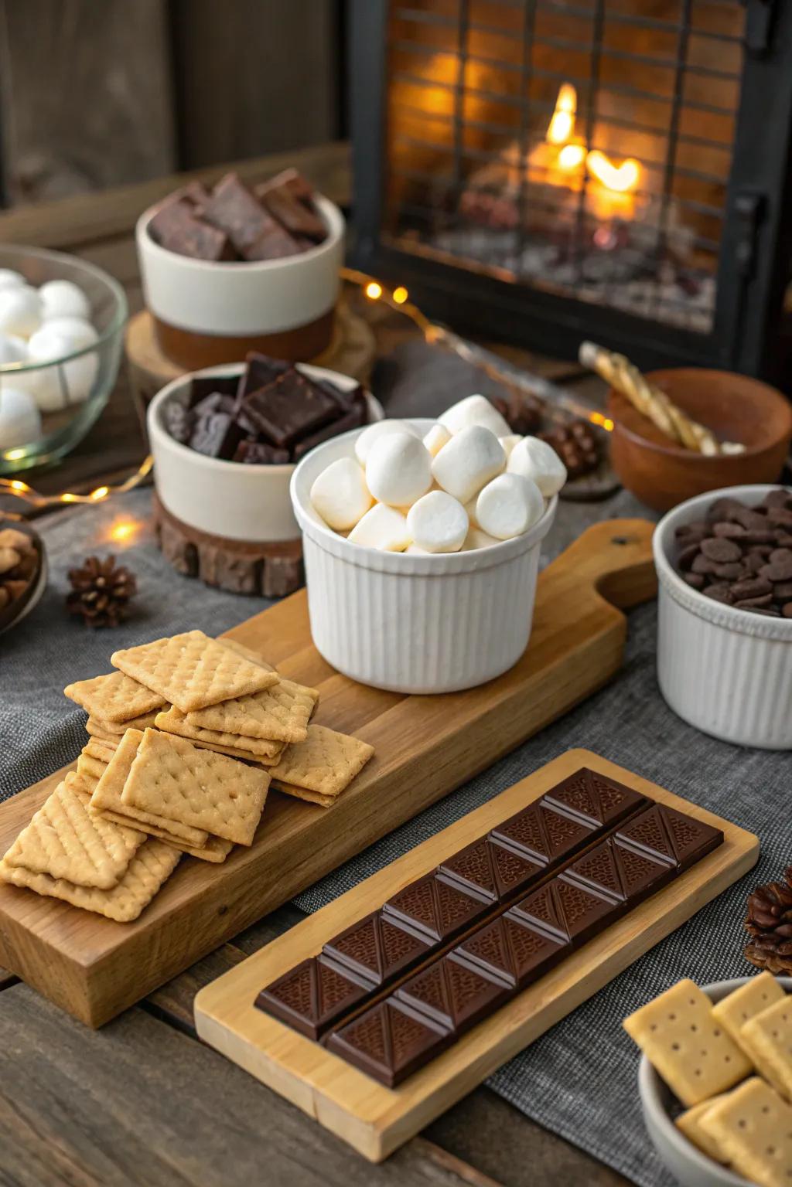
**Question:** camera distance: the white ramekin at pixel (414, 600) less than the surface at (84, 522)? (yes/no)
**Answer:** yes

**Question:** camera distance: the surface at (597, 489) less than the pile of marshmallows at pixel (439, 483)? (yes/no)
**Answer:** no

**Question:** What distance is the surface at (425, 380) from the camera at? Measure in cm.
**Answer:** 109.6 centimetres

